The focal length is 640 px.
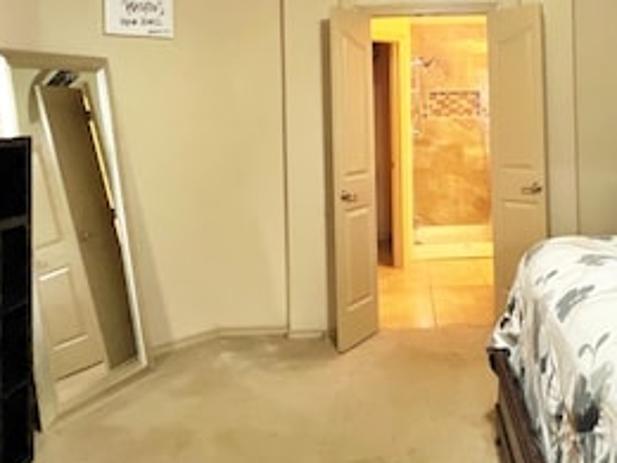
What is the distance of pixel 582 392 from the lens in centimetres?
156

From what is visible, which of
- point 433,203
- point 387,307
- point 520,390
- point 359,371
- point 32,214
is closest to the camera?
point 520,390

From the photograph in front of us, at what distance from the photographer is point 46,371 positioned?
3.12 meters

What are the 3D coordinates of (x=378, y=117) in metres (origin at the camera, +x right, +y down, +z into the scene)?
(0.69, -1.10, 5.93)

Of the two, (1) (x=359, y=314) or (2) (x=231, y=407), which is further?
(1) (x=359, y=314)

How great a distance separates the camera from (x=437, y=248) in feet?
19.9

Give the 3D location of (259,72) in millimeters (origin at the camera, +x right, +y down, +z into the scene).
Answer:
(-267, -974, 3831)

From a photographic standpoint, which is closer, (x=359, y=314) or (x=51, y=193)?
(x=51, y=193)

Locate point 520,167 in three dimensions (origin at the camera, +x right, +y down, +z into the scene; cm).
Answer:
(125, -38, 353)

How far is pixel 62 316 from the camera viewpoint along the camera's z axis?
3.26 m

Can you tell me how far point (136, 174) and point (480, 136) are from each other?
3.53 m

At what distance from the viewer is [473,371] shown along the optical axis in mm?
3317

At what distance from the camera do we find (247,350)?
12.6ft

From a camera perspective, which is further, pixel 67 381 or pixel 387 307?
pixel 387 307

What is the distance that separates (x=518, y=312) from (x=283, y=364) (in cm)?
154

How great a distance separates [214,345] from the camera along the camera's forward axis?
3.96 meters

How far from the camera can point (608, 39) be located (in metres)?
3.48

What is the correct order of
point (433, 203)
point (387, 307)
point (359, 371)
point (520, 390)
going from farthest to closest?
point (433, 203) → point (387, 307) → point (359, 371) → point (520, 390)

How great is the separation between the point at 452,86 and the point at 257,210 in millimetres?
2912

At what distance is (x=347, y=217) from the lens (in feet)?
12.0

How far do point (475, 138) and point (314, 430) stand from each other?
3.94 m

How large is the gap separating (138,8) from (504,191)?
2.30 metres

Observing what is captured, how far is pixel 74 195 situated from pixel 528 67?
2448 mm
